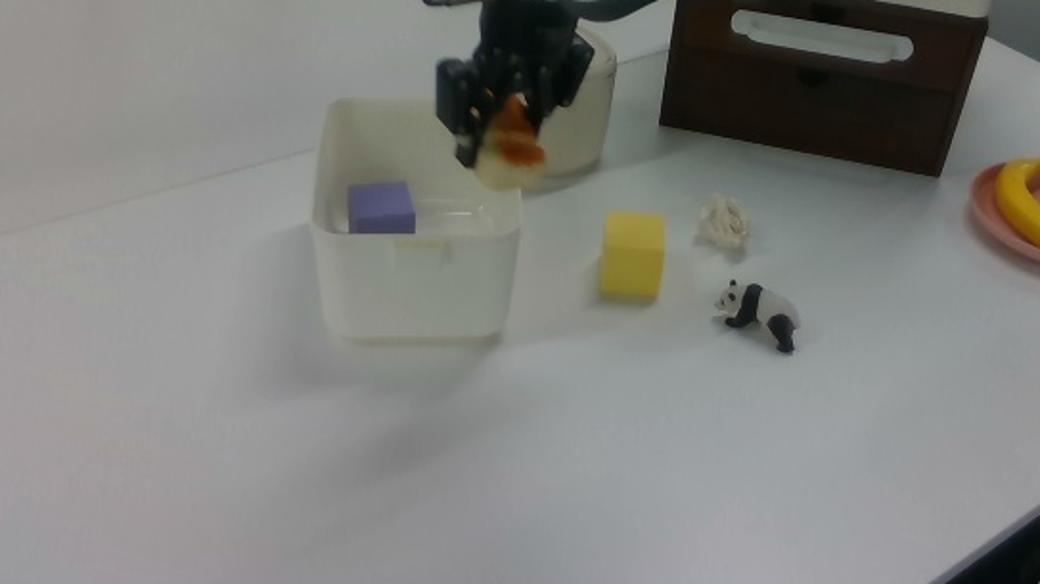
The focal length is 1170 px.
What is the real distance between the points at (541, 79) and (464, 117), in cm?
6.9
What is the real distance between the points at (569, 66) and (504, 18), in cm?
11.3
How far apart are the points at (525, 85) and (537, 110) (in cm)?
4.7
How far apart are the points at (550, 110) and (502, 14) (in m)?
0.129
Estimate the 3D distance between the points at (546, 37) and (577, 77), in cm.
10.1
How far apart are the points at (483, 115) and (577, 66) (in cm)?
9.2
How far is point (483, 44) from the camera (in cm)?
88.3
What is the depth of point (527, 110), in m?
0.977
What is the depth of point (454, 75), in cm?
87.3
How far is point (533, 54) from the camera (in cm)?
87.2
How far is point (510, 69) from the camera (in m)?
0.899
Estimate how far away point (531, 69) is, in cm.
91.7
